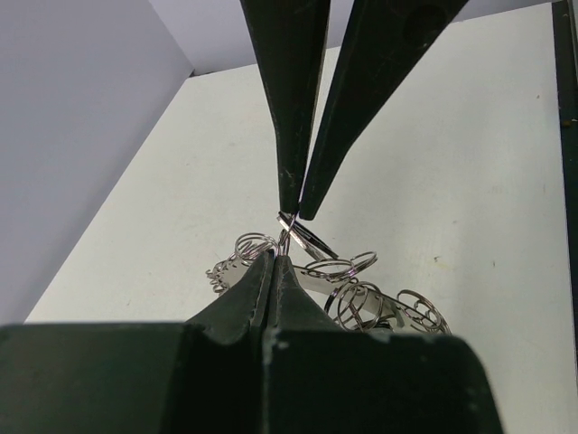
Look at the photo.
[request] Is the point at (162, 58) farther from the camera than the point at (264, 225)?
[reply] yes
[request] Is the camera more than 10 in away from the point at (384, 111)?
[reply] yes
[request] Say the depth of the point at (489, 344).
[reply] The point at (489, 344) appears at a camera distance of 11.6 in.
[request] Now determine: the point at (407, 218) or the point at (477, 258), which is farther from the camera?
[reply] As for the point at (407, 218) and the point at (477, 258), the farther away is the point at (407, 218).
